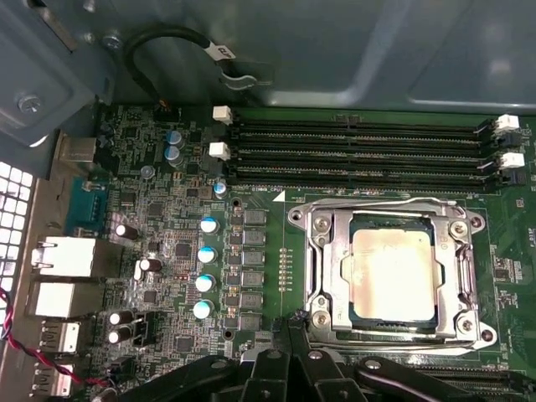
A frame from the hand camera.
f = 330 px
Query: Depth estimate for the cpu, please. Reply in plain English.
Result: Roughly 161 mm from the viewpoint.
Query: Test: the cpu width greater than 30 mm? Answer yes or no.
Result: yes
